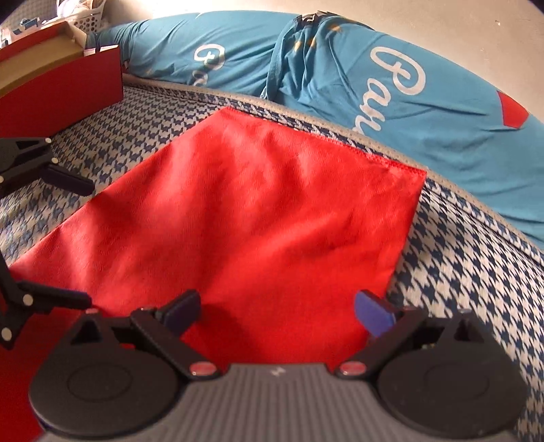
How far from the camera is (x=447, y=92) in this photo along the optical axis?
9.19 inches

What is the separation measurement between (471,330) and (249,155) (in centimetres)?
20.8

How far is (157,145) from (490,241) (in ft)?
1.387

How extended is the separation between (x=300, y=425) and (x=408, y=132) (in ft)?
1.120

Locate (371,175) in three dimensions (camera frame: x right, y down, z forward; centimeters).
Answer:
(7.8, -5.1, 19.9)

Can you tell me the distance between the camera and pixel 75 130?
0.998 feet

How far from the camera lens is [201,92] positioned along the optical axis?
0.371 m

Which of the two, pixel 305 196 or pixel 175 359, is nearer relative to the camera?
pixel 175 359

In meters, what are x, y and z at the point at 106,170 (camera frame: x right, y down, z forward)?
(-0.197, -0.076, 0.235)

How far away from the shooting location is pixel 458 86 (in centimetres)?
22.2

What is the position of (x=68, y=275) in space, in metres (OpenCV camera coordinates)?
(-0.165, 0.030, 0.146)

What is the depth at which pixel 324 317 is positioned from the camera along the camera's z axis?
149mm

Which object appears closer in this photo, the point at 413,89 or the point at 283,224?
the point at 283,224

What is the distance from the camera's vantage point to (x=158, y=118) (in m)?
0.318

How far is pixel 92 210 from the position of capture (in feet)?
0.575

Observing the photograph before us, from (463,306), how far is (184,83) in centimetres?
55.5

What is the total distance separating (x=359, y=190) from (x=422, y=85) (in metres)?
0.207

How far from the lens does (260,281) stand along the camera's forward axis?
16.2 cm

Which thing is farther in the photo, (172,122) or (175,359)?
(172,122)

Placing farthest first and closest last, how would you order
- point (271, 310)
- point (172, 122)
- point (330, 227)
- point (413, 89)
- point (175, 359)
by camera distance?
point (172, 122), point (413, 89), point (330, 227), point (271, 310), point (175, 359)

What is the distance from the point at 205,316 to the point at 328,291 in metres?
0.079

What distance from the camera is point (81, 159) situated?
0.248m

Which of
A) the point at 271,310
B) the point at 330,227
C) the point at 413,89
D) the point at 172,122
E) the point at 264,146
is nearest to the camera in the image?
the point at 271,310
